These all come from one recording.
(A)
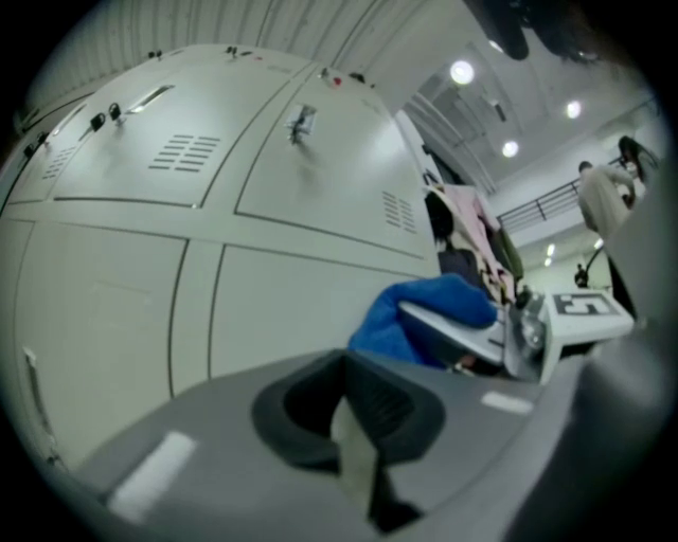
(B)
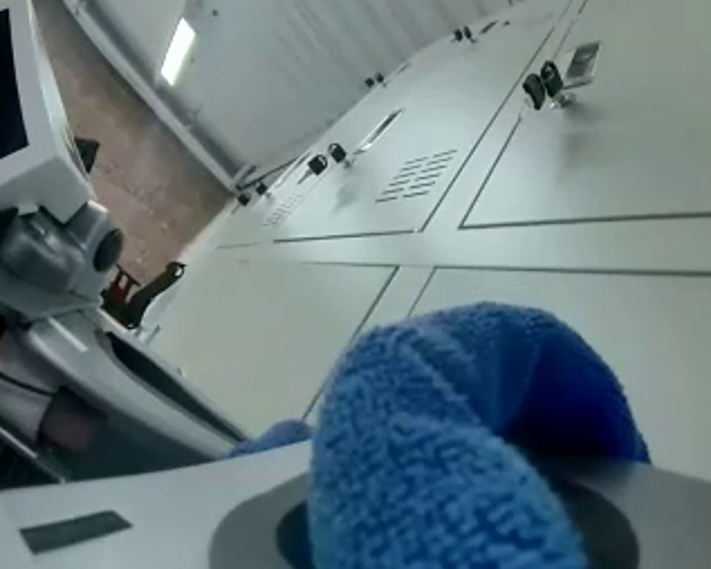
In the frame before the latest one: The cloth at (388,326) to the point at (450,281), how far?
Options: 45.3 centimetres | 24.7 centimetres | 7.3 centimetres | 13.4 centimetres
7.3 centimetres
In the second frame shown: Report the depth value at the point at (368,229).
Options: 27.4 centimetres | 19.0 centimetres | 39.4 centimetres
27.4 centimetres
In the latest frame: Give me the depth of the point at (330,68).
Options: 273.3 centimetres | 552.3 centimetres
273.3 centimetres
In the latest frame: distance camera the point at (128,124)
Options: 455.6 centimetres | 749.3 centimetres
455.6 centimetres
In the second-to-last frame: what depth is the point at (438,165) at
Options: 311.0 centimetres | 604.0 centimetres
311.0 centimetres
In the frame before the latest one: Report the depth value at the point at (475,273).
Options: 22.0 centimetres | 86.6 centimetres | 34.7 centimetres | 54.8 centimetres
54.8 centimetres
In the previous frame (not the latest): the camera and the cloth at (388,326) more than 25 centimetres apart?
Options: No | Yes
No
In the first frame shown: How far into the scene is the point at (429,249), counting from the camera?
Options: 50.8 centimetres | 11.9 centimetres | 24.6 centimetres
24.6 centimetres
